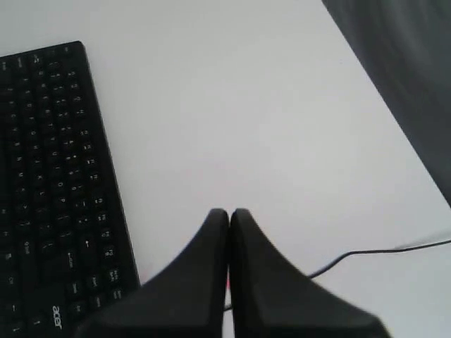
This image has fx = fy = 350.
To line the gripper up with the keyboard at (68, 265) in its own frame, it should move 0.156 m left and 0.152 m down.
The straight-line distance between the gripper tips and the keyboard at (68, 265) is 0.289 m.
